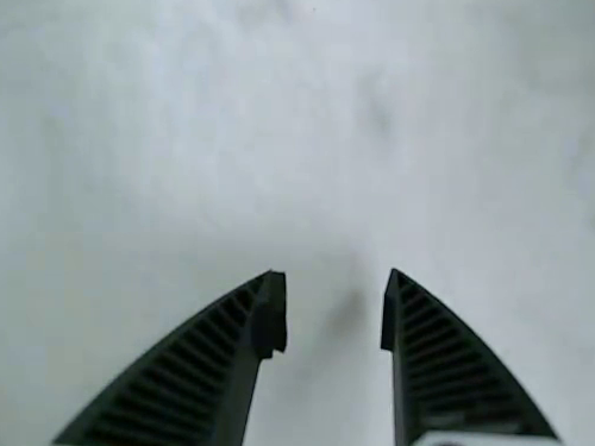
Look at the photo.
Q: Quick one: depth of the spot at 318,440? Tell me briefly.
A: The estimated depth of the spot at 318,440 from the camera is 0.143 m.
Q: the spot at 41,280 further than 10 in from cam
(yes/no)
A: no
